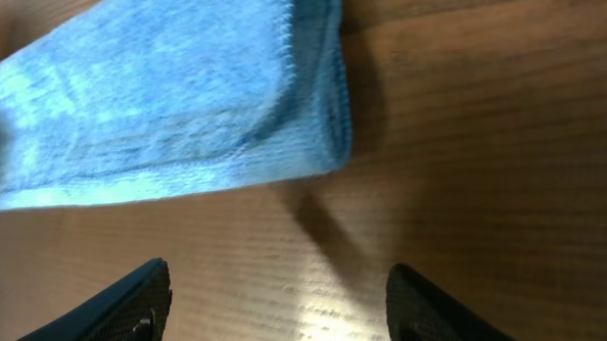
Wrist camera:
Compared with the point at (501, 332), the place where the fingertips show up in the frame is higher.
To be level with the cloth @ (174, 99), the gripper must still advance 6.0 centimetres.
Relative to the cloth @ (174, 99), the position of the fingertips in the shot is lower.
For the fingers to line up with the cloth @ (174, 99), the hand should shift 4.2 centimetres to the left.
